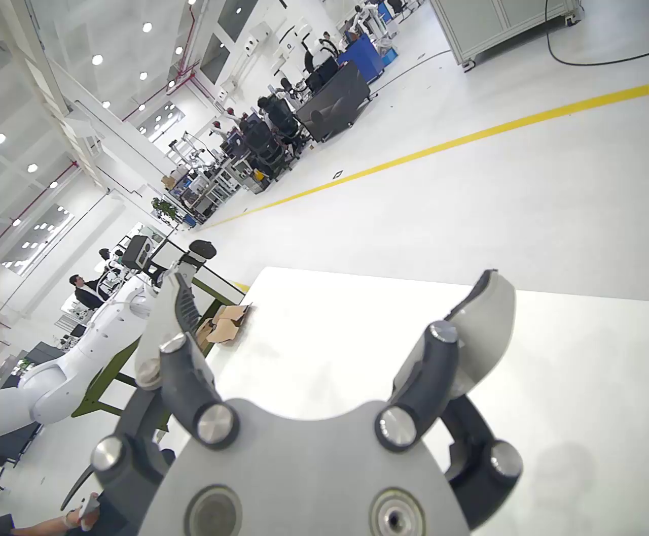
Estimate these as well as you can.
### Tell me: point 52,298 or point 57,328, which is nearer the camera?
point 57,328

### Depth to point 129,99, please. Answer in m.
6.23

### What's the spatial distance between point 60,330 and point 252,263 in m?
4.61

### Would you say point 396,131 or point 220,80 is farther from the camera?
point 220,80

### How far into the scene is point 60,330, counting from the camera in m?
4.23

### How far is point 252,263 from where the picture was taken in m?
2.79

### Please determine how far apart point 52,298 and point 220,80 are. Answer in m.
6.70

